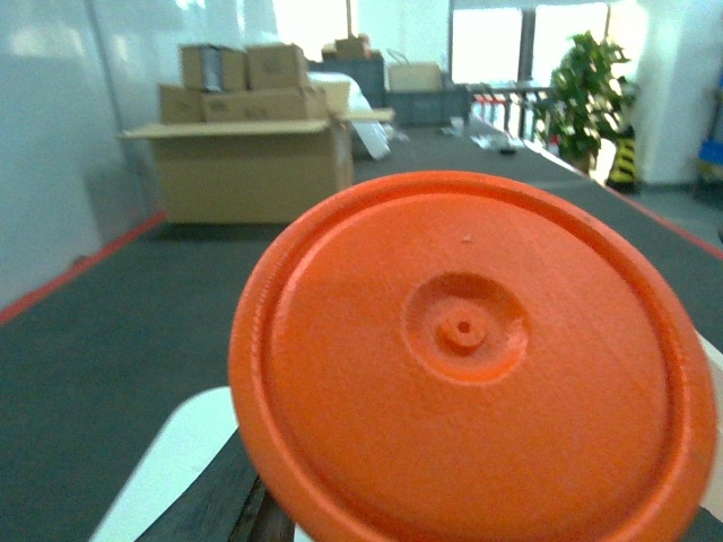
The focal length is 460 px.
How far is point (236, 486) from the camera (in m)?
0.068
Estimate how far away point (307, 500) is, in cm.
6.3
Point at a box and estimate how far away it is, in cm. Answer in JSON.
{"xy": [277, 67], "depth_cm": 108.0}
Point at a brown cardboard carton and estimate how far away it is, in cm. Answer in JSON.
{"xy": [182, 106], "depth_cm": 111.5}
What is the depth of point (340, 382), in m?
0.071
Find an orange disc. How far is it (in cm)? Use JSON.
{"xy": [463, 364], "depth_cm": 7.2}
